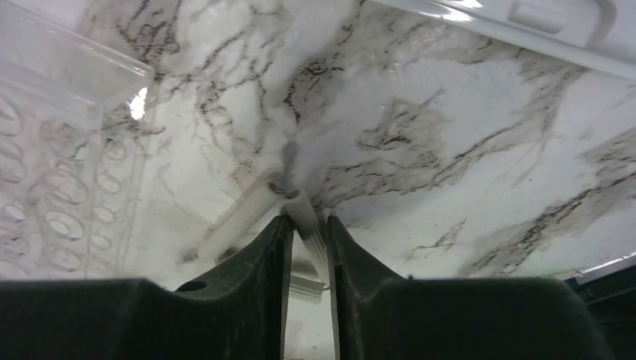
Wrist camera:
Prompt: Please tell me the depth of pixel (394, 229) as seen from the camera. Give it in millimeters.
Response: Approximately 152 millimeters.

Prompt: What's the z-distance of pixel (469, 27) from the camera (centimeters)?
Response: Close to 9.6 centimeters.

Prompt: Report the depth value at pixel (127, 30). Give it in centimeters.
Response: About 10.8 centimeters from the camera.

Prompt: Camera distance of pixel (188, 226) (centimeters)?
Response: Looks like 15.6 centimeters.

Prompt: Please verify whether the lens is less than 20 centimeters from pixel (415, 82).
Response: yes

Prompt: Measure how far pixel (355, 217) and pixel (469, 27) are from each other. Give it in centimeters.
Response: Looks like 8.6 centimeters.

